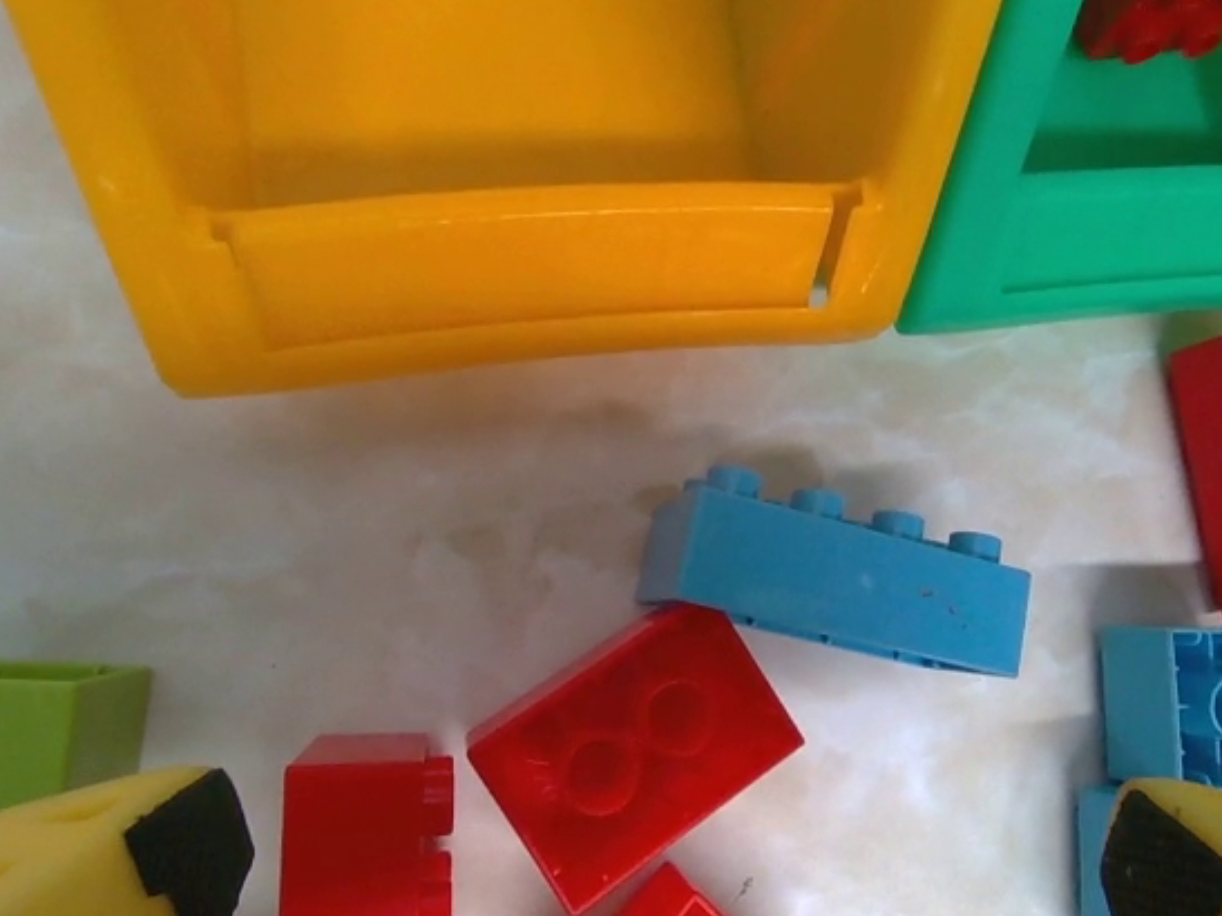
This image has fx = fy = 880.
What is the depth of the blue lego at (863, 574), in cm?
15.7
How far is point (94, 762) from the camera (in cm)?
12.7
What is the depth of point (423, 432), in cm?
16.4
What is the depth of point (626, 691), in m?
0.147
